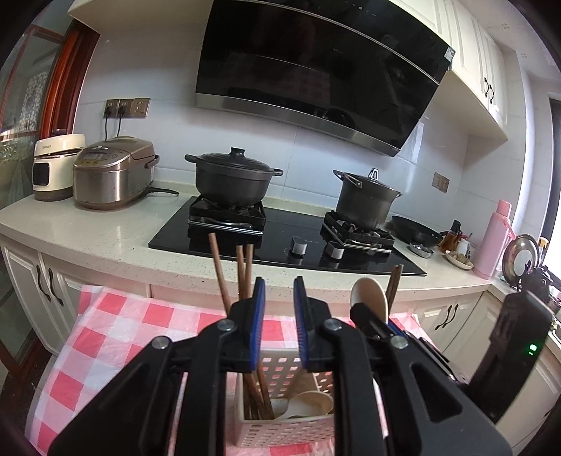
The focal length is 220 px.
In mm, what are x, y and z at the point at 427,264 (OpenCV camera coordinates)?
(579, 131, 696)

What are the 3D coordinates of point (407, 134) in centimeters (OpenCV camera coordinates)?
(58.0, -43.6, 78.8)

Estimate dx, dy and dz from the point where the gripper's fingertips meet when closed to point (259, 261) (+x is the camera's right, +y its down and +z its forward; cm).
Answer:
(-4.5, 3.3, 34.1)

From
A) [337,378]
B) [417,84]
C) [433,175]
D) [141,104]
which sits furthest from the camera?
[433,175]

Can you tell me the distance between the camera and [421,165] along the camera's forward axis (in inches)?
40.40

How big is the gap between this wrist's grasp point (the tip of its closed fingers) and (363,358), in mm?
77

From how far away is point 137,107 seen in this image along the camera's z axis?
69.4 cm

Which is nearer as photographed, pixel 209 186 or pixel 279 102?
pixel 209 186

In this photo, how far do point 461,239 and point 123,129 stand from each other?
1814mm

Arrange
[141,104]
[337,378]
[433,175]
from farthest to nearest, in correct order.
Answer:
[433,175] → [141,104] → [337,378]

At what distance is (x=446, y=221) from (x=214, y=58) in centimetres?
163.8

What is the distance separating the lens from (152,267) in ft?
1.16

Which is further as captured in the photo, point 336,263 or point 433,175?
point 433,175

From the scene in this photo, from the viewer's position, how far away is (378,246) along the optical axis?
69.9 centimetres

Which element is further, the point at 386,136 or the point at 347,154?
the point at 347,154

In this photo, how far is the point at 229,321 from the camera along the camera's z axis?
0.08 metres

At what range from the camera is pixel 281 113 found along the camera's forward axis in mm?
749

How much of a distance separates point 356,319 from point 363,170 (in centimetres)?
97.2

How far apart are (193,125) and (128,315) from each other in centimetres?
77.1

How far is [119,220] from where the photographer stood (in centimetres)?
48.4

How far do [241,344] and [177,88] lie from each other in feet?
3.31

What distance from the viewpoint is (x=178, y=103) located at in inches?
29.04

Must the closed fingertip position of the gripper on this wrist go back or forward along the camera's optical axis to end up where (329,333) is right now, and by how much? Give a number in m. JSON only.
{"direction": "back", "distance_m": 0.057}

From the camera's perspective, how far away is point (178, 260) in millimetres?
400

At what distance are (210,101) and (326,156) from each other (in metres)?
0.56

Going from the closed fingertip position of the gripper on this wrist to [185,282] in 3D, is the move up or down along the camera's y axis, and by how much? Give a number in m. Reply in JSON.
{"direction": "down", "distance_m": 0.062}

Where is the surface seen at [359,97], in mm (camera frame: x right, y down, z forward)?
(306, -514, 680)
